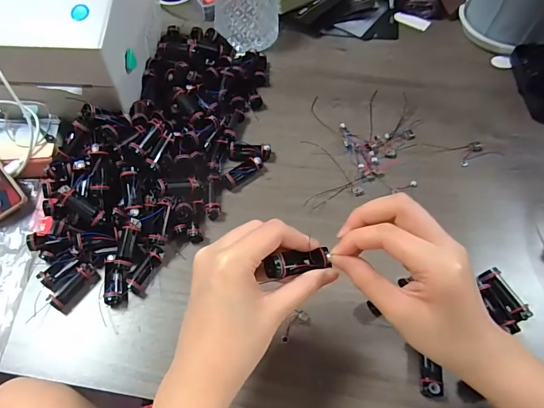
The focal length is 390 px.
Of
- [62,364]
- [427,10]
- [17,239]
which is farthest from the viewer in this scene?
[427,10]

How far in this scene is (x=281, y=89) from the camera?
517 mm

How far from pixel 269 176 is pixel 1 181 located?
28.7 cm

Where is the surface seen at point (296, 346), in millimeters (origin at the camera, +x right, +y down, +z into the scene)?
(20, 127, 348)

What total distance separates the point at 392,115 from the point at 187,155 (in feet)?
0.83

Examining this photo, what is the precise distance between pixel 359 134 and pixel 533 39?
25.9 cm

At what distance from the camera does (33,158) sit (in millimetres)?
402

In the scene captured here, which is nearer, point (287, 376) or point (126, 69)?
point (287, 376)

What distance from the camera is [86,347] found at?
335 millimetres

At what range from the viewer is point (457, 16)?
1.952 feet

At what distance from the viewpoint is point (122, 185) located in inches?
14.65

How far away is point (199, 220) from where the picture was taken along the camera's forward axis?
406 mm

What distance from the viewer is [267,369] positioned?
334mm

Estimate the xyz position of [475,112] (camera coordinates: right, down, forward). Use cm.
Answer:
(24.3, -10.9, 51.3)

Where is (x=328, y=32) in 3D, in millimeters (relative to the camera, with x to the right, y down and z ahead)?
(77, -242, 580)

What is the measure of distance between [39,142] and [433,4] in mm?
547

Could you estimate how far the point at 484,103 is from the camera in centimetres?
52.3

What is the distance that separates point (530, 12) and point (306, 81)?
0.27 m

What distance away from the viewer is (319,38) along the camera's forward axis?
57.4 cm

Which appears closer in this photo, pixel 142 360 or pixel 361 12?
pixel 142 360

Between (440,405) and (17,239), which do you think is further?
(17,239)

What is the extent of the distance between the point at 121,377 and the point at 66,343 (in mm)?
62

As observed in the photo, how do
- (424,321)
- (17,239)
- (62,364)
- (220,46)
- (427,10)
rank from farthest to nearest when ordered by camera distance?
1. (427,10)
2. (220,46)
3. (17,239)
4. (62,364)
5. (424,321)
